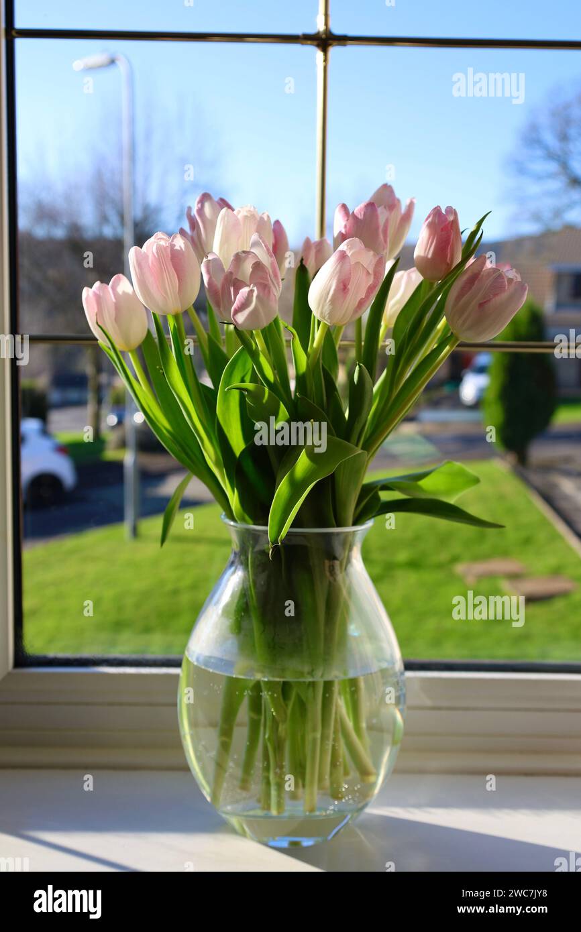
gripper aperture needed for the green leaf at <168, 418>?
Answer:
2.7cm
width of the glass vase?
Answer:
16.1cm
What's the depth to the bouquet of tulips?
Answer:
86.8cm
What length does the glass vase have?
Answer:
23.0cm
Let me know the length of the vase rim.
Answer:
10.7cm
